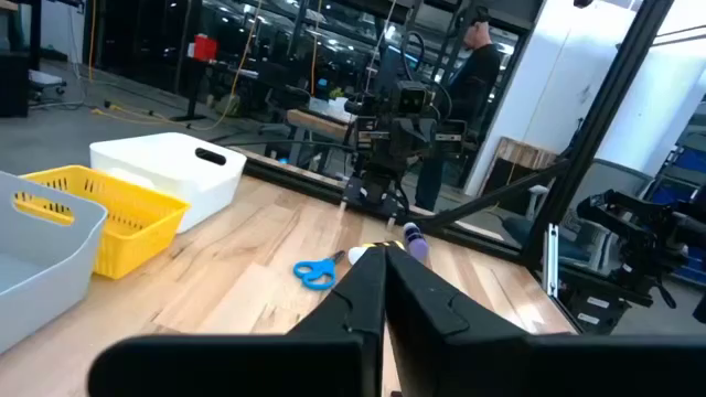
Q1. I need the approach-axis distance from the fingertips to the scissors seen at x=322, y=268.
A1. 33 cm in the pointing direction.

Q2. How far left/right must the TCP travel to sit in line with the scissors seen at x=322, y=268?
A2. For the scissors seen at x=322, y=268: 6 cm to the left.

